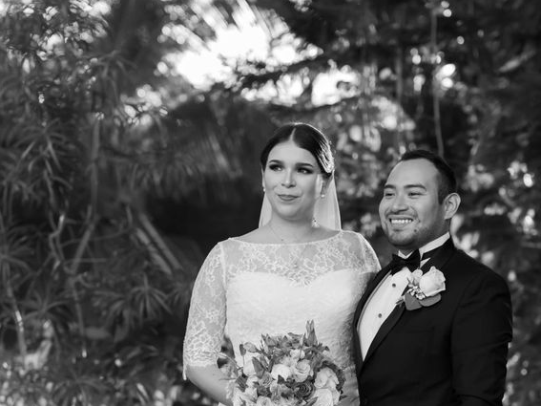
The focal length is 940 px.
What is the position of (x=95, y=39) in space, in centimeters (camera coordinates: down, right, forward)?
(-105, -112, 599)

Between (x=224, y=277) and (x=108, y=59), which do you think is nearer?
(x=224, y=277)

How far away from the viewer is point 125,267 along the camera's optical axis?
5450mm

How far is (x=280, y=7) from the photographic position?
21.8 ft

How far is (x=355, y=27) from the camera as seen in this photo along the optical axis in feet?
20.2

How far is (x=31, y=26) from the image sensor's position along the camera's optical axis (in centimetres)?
522

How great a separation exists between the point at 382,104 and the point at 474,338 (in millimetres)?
3952

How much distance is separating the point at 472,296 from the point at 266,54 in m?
3.89

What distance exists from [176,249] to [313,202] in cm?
280

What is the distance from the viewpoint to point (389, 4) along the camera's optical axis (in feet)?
20.6

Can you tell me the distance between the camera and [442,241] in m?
3.19

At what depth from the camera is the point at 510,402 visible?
5.85m

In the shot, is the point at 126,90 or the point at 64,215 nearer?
the point at 64,215

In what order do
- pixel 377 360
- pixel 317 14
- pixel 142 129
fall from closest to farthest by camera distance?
1. pixel 377 360
2. pixel 317 14
3. pixel 142 129

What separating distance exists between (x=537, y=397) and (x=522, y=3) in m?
2.36

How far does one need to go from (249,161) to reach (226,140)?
0.30 metres

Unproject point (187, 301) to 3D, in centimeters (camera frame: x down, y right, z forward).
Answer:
(56, -47, 531)

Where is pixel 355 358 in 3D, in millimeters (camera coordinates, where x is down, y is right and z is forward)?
(568, 310, 3432)

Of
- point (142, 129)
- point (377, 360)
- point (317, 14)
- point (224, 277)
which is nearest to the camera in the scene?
point (377, 360)

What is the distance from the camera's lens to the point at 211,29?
812 centimetres

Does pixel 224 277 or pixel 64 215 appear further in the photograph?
pixel 64 215

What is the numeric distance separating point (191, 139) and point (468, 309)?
5.01 m

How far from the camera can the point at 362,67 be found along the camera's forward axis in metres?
6.42
